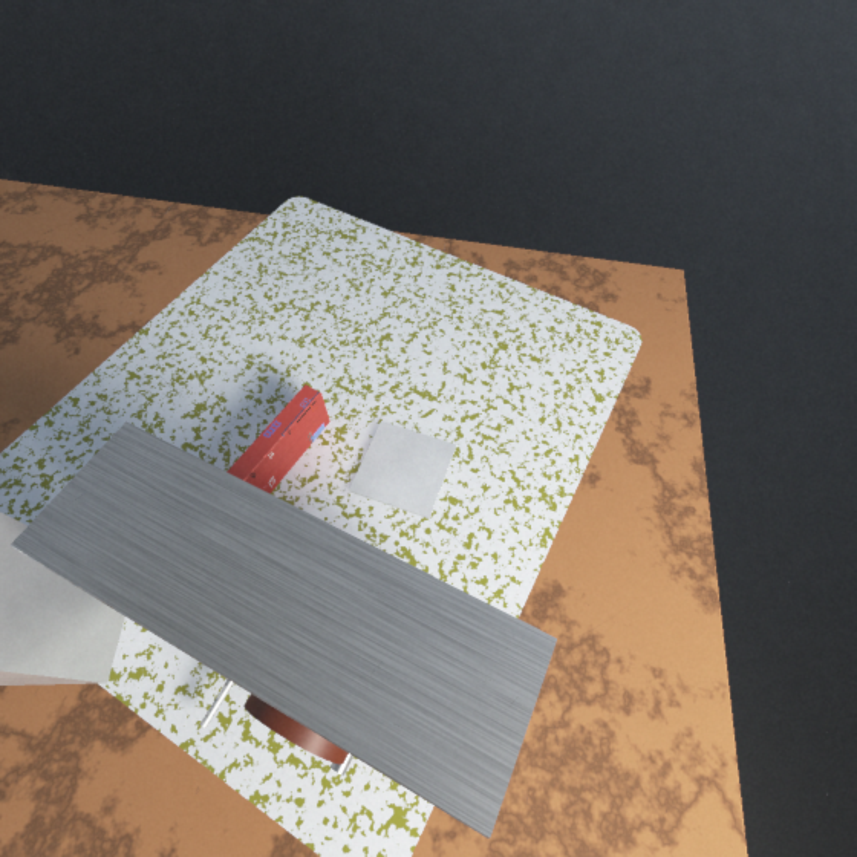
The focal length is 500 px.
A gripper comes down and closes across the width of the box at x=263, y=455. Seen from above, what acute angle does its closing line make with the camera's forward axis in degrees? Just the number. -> 59
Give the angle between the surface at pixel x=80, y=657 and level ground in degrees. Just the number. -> 90
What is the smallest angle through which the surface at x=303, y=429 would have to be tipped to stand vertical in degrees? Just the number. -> 0
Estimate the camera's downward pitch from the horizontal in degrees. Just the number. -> 60
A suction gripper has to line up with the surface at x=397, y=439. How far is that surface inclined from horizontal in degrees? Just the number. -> 0
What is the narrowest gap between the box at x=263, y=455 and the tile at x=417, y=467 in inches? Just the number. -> 1.5
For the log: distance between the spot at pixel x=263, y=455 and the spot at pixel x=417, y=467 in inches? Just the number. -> 4.3
